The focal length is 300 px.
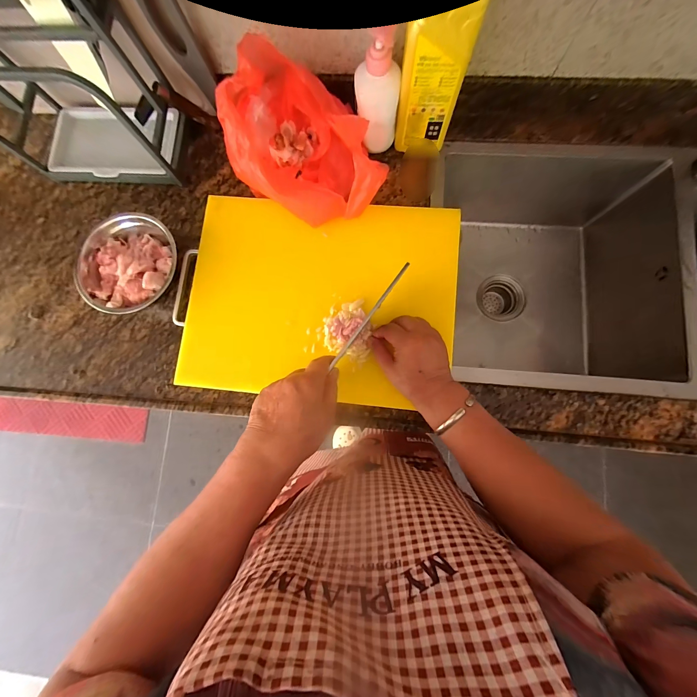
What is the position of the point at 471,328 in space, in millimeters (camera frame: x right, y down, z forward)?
(298, -48, 715)

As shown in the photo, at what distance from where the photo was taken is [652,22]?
1.281ft

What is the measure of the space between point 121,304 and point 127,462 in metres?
1.333

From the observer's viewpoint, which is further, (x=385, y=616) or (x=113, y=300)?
(x=113, y=300)

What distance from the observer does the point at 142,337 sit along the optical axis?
1.806ft

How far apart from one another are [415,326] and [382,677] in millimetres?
333

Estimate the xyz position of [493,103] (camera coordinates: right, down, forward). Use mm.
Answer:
(250, -423, 510)

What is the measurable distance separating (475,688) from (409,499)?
0.142 m

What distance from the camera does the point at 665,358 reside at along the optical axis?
50.1cm

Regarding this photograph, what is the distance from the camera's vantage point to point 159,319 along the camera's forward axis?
54.7 cm

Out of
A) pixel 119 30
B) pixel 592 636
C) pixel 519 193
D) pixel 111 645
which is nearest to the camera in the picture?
pixel 592 636

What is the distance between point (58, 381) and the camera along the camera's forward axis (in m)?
0.566

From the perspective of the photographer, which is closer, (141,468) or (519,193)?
(519,193)

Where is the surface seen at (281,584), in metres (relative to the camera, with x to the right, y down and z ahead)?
(-0.044, 0.155, 0.194)

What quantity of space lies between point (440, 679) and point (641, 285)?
2.301ft

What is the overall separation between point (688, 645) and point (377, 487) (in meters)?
0.221

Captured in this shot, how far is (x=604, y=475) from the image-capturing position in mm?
1153

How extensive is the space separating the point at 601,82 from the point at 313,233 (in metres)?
0.514

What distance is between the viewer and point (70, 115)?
24.41 inches

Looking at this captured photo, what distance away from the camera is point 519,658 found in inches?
5.81

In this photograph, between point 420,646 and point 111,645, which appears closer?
point 420,646

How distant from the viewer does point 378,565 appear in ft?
0.726

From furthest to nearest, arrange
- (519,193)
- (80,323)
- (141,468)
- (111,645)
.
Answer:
(141,468), (519,193), (80,323), (111,645)
